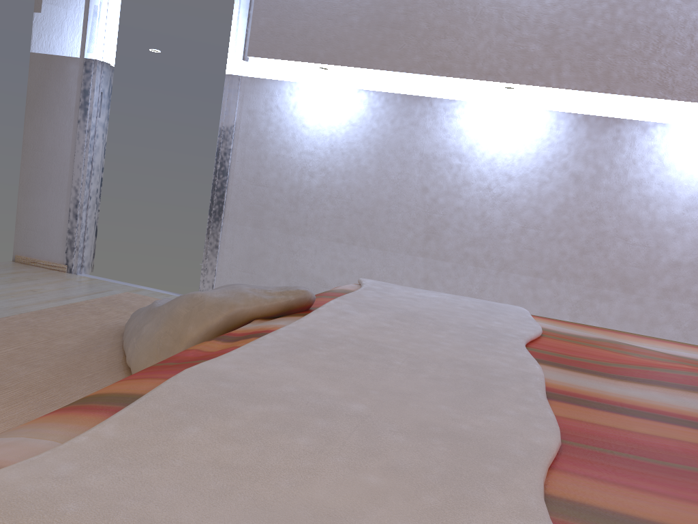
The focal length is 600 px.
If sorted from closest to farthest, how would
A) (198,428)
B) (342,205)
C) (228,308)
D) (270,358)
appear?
(198,428)
(270,358)
(228,308)
(342,205)

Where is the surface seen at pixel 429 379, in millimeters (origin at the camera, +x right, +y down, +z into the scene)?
(124, 182, 933)

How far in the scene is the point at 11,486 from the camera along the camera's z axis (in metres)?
0.48

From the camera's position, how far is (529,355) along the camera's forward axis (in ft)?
3.91

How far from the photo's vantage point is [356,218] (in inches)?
129

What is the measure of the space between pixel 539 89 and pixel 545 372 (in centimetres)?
205

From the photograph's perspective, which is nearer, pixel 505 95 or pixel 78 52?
pixel 505 95

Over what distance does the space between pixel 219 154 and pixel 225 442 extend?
9.89 ft

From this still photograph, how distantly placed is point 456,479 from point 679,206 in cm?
275

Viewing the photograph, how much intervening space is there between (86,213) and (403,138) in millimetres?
2028

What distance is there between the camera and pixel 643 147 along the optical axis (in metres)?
2.90

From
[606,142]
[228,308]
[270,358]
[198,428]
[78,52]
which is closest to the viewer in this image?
[198,428]

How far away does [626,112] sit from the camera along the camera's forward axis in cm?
291

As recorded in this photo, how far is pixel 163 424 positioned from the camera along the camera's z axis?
63 cm

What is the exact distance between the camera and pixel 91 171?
3.71 metres

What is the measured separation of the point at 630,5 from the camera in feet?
8.75

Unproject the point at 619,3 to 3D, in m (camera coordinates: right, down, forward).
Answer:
(1.20, -1.14, 2.68)

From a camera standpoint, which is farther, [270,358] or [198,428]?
[270,358]

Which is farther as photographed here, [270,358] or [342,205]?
[342,205]

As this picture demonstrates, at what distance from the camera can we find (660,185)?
289cm

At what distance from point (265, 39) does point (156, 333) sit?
220 centimetres

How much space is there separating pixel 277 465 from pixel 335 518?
0.10 metres

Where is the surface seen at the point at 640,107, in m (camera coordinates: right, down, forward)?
(1.39, -0.74, 2.89)
